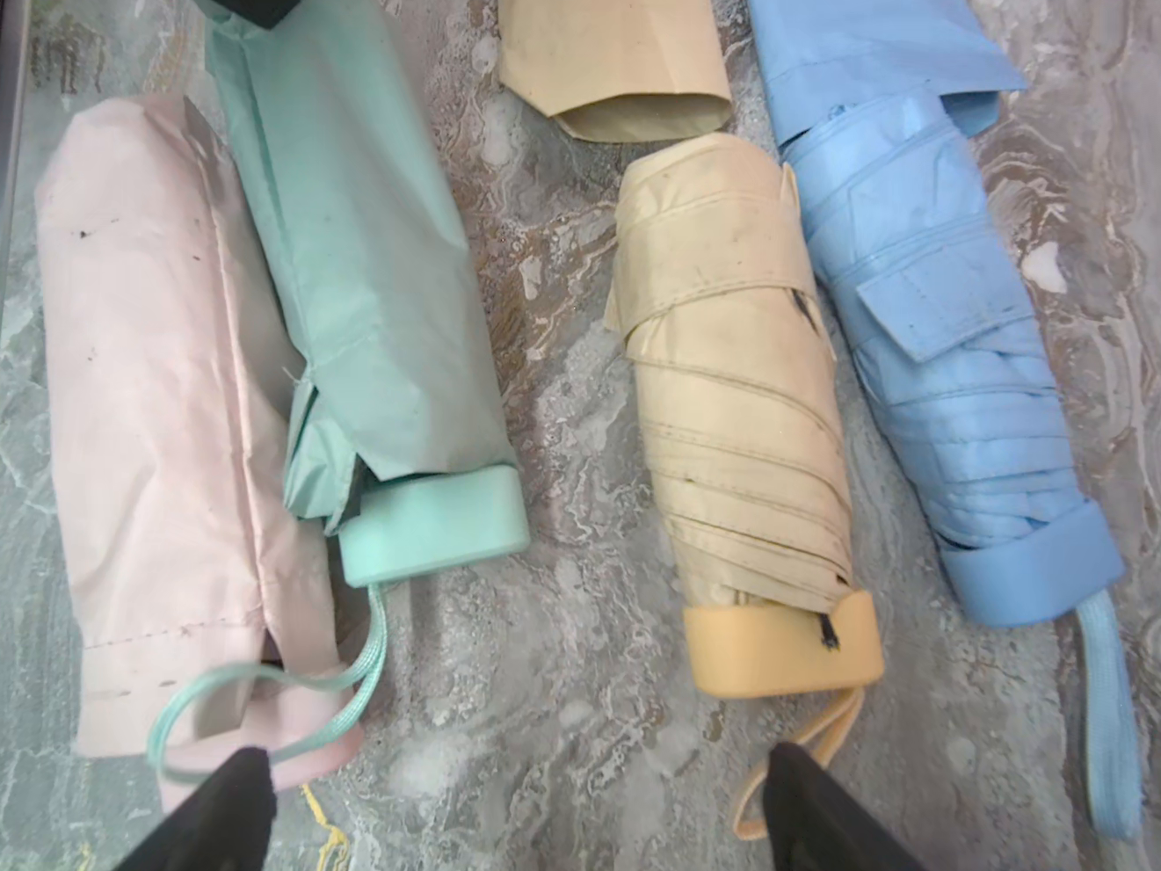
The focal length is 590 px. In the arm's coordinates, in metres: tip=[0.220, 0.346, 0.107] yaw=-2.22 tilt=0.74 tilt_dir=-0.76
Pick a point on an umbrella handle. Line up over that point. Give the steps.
Umbrella handle: at (363, 671)
Going straight down, the gripper lands at: (478, 702)
Gap right in the picture ≈ -0.035 m
Gap up in the picture ≈ 0.010 m
Picture right, in the arm's axes = (cos(yaw), sin(yaw)) = (cos(-2.22), sin(-2.22)) = (-0.605, -0.797)
Picture up, in the arm's axes = (-sin(yaw), cos(yaw)) = (0.797, -0.605)
Move = gap right × picture right + gap up × picture up = -0.035 × (-0.605, -0.797) + 0.010 × (0.797, -0.605) = (0.029, 0.022) m
Target = tip + move = (0.220, 0.346) + (0.029, 0.022) = (0.249, 0.368) m
Length of the move = √(0.029² + 0.022²) = 0.036 m
Already lined up (within 0.02 m)? 0.036 ≥ 0.02, so no
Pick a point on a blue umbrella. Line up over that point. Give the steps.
Blue umbrella: at (885, 71)
Going straight down, the gripper lands at: (478, 702)
Gap right in the picture ≈ 0.147 m
Gap up in the picture ≈ 0.212 m
Picture right, in the arm's axes = (cos(yaw), sin(yaw)) = (cos(-2.22), sin(-2.22)) = (-0.605, -0.797)
Picture up, in the arm's axes = (-sin(yaw), cos(yaw)) = (0.797, -0.605)
Move = gap right × picture right + gap up × picture up = 0.147 × (-0.605, -0.797) + 0.212 × (0.797, -0.605) = (0.080, -0.245) m
Target = tip + move = (0.220, 0.346) + (0.080, -0.245) = (0.300, 0.101) m
Length of the move = √(0.080² + (-0.245)²) = 0.258 m
Already lined up (within 0.02 m)? 0.258 ≥ 0.02, so no
